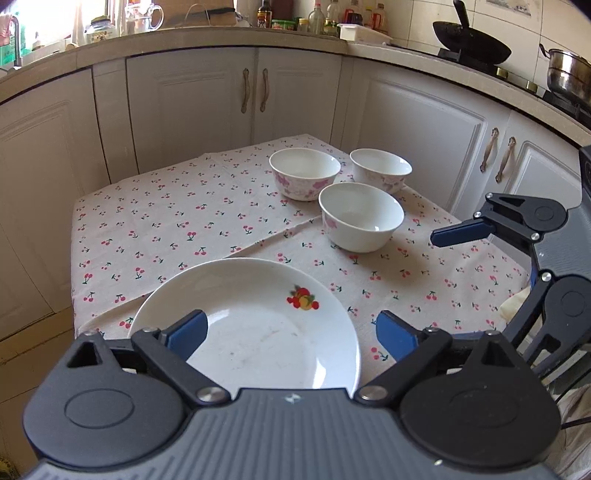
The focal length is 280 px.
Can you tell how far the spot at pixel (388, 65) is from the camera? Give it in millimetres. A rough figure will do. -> approx. 729 millimeters
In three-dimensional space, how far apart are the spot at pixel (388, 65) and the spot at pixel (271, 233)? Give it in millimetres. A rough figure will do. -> approx. 775 millimeters
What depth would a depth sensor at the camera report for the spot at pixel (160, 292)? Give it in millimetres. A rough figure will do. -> approx. 221 millimeters
